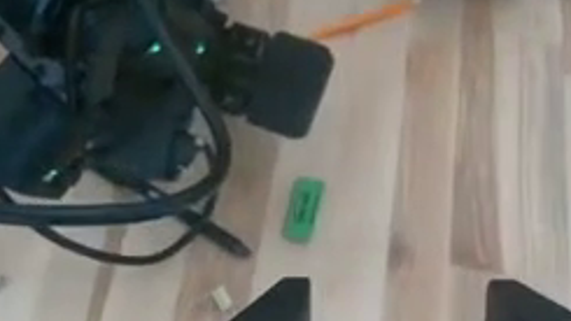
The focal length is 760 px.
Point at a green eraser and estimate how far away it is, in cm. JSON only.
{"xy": [308, 187], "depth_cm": 53.6}
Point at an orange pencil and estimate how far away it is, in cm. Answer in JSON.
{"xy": [402, 8], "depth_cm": 63.2}
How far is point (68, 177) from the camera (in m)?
0.39
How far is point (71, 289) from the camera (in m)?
0.48
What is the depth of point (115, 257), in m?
0.49
